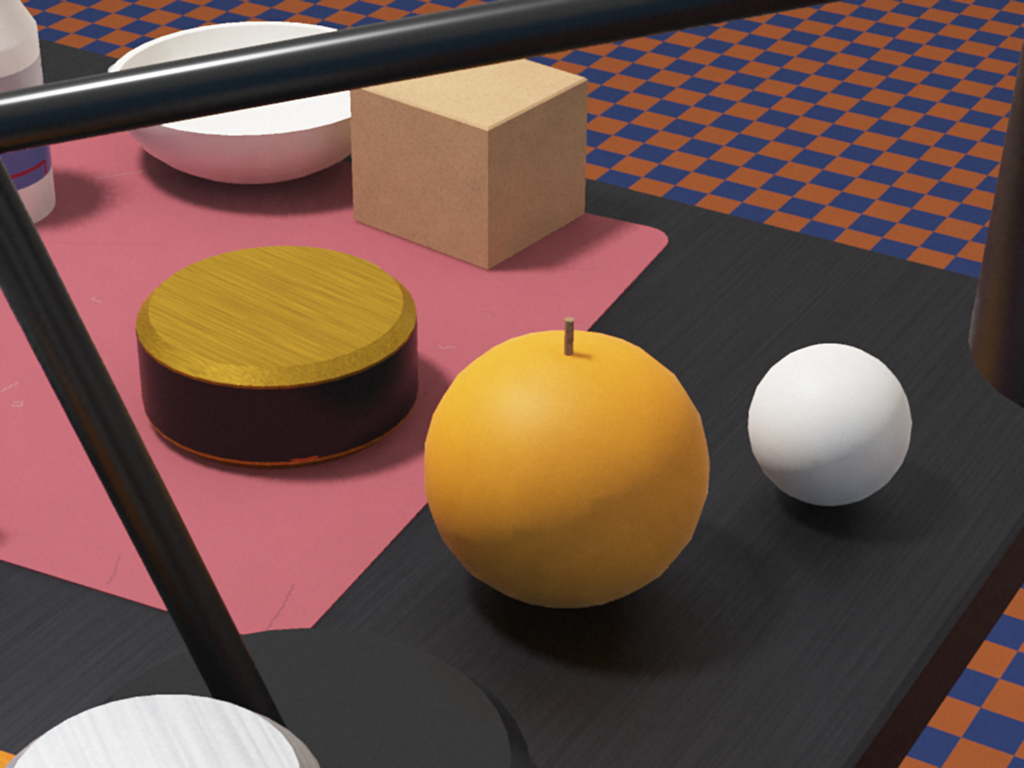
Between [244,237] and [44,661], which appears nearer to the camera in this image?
[44,661]

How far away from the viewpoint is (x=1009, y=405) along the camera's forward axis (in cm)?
70.3

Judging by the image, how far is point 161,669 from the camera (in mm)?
557

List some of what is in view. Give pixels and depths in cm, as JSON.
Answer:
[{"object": "box", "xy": [471, 158], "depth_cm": 76.0}]

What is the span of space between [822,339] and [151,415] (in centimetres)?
22.0

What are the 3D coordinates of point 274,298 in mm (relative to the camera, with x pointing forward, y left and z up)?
(686, 72, 26)

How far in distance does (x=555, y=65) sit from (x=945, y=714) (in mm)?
1222

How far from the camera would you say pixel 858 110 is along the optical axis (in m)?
2.53

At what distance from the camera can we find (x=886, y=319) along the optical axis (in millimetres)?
750

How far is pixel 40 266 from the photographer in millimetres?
456

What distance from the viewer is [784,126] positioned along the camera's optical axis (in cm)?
249.1

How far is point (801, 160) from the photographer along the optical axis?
7.921 ft

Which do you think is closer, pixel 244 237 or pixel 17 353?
pixel 17 353

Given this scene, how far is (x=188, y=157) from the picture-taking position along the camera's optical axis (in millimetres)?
806

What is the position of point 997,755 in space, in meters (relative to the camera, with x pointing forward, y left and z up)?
(1.570, -0.338, -0.259)

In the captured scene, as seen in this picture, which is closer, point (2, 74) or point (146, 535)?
point (146, 535)

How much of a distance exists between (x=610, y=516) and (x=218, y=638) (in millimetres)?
115

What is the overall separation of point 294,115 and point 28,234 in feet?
1.42
